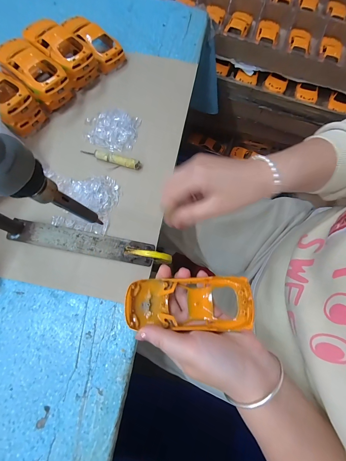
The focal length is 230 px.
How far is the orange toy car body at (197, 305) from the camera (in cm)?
25.1
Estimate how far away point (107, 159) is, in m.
0.321
